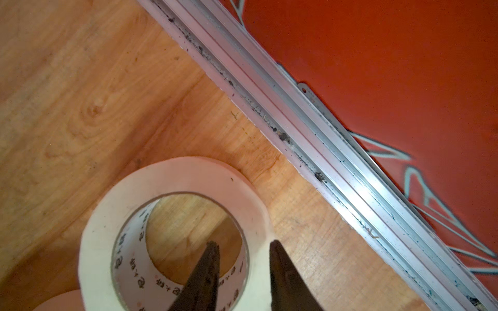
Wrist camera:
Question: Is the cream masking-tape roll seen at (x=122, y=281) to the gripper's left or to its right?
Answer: left

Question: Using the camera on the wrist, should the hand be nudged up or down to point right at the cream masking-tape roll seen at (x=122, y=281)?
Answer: down

